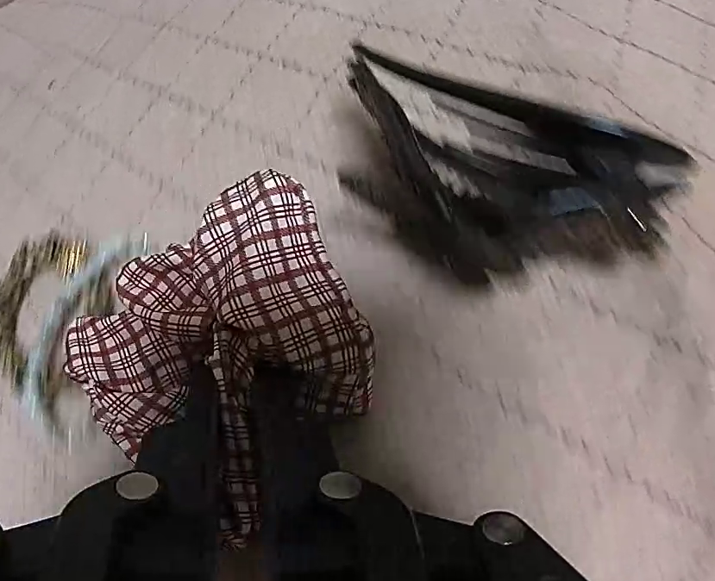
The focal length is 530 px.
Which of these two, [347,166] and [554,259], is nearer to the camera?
[554,259]

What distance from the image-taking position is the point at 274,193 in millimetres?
118

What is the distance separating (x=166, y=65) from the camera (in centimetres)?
21.2

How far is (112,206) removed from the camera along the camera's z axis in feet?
0.60

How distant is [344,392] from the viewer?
125 millimetres

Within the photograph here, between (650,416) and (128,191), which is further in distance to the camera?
(128,191)

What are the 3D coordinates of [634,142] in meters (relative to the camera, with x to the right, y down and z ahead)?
(0.070, -0.033, 0.114)

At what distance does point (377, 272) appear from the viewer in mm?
152

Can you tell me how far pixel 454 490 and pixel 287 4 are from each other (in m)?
0.20

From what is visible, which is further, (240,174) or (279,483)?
(240,174)

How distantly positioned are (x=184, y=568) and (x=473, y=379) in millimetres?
88

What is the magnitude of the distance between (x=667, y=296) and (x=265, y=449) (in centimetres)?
11.2

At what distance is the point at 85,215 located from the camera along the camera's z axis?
0.601ft

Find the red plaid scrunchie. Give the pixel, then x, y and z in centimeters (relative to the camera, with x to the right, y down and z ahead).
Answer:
(235,286), at (-2.7, -0.1, 11.4)

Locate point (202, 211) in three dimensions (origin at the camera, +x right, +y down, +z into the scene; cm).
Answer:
(-5.2, -2.7, 17.3)

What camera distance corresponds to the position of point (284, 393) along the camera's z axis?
0.11 metres

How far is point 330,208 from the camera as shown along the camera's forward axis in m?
0.16

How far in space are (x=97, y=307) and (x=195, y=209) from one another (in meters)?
0.05
